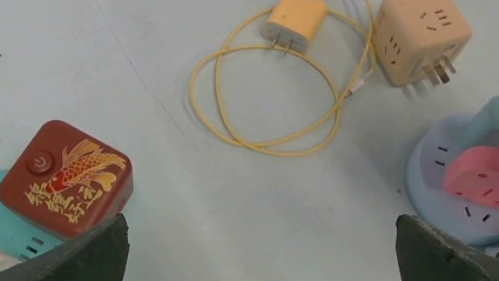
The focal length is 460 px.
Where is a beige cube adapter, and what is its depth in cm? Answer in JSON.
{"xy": [422, 31], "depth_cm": 35.5}
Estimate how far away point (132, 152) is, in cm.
36.0
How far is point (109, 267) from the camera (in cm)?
13.4
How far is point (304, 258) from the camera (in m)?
0.337
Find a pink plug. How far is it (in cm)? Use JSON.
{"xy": [487, 175], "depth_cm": 28.8}
